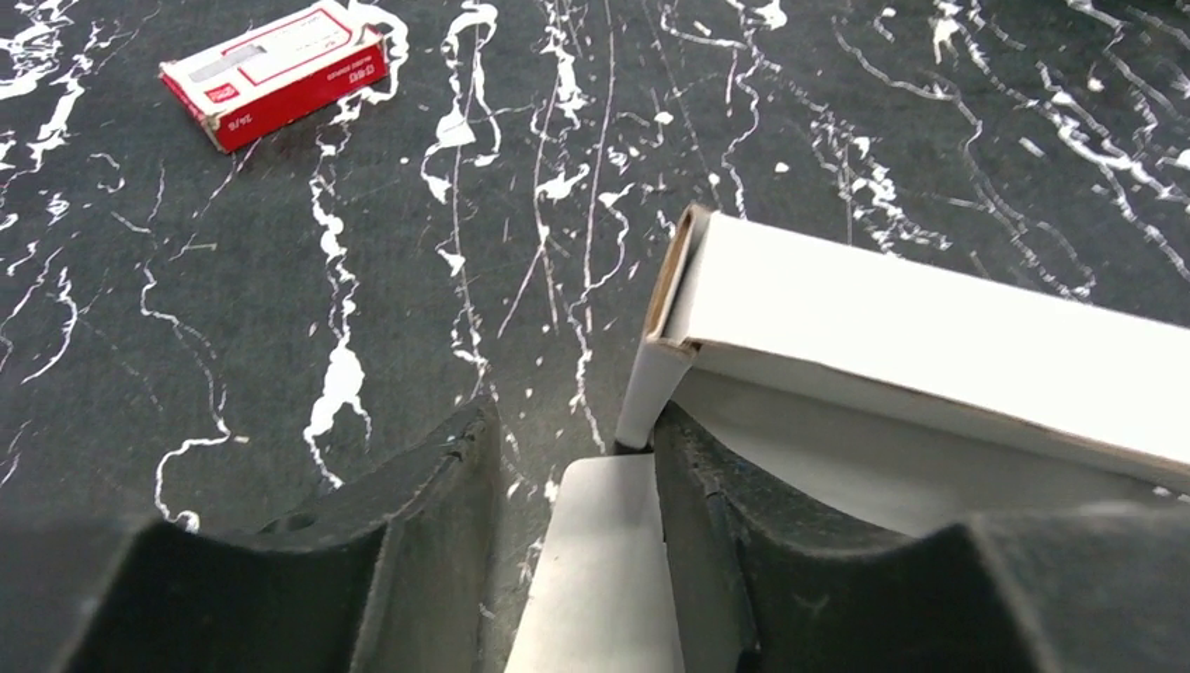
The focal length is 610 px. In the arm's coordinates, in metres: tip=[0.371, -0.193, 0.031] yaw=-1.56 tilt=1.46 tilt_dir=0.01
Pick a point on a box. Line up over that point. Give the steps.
Box: pixel (250, 84)
Where the gripper would land: (572, 442)
Offset right in the picture ~ -0.116 m
Offset up in the picture ~ 0.125 m
Picture right, in the arm's axes = (cos(yaw), sin(yaw)) = (cos(-1.56), sin(-1.56)) = (0.011, -1.000)
Picture up, in the arm's axes = (-sin(yaw), cos(yaw)) = (1.000, 0.011)
Move = offset right * picture right + offset up * picture up = -0.116 * (0.011, -1.000) + 0.125 * (1.000, 0.011) = (0.124, 0.117) m
New position = tip + move = (0.371, -0.193) + (0.124, 0.117) = (0.495, -0.076) m
Distance to move = sqrt(0.124**2 + 0.117**2) = 0.170 m
Lined up before moving (within 0.02 m)? 0.170 >= 0.02, so no
